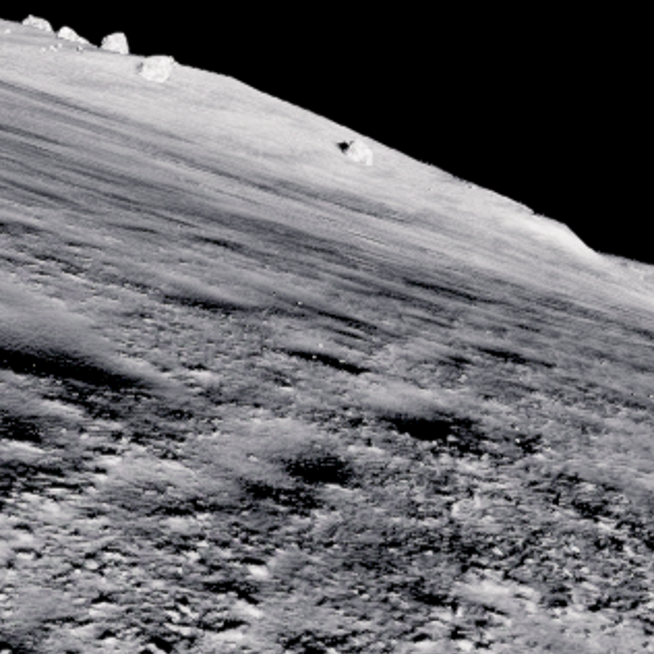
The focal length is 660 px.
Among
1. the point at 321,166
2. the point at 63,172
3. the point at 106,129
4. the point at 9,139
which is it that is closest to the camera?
the point at 63,172

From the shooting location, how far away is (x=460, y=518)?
10.2ft

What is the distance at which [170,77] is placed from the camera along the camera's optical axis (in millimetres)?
73565

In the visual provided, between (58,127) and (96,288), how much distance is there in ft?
73.2

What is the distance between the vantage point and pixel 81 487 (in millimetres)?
2171

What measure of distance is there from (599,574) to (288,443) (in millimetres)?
1471

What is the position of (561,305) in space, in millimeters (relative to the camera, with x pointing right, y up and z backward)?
(7509, 770, -22416)

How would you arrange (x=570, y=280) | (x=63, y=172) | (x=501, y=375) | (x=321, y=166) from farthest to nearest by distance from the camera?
(x=321, y=166) > (x=570, y=280) > (x=63, y=172) > (x=501, y=375)

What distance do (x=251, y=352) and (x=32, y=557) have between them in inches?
110

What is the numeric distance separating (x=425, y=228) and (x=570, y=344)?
33102 millimetres

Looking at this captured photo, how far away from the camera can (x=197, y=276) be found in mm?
6409

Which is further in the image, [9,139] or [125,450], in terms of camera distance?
[9,139]

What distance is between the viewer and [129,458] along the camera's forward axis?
2.48 meters

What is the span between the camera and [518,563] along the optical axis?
2.88 m

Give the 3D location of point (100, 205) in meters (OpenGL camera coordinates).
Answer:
(-3.15, 1.69, -8.82)

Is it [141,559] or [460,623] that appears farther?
[460,623]

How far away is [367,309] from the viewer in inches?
317

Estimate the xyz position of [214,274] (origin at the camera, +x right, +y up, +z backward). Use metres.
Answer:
(-1.20, 0.56, -6.82)

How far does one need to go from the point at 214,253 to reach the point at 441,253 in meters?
21.2

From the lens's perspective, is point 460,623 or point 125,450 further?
point 125,450

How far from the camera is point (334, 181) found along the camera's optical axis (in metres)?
58.9

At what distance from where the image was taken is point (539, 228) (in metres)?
76.0

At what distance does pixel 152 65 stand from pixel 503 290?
6310 centimetres
